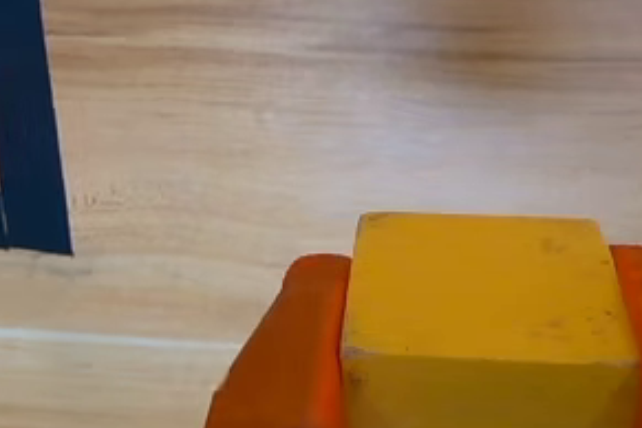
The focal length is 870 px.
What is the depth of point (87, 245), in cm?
26.2
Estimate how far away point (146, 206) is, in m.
0.256
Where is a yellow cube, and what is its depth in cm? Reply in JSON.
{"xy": [488, 334], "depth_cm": 12.0}
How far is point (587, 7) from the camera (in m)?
0.227
